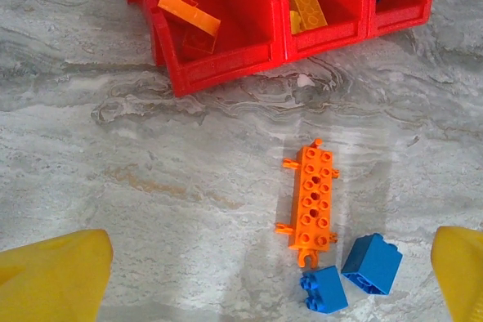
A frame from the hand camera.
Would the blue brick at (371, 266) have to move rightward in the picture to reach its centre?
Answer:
no
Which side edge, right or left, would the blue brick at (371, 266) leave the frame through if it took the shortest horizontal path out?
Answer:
right
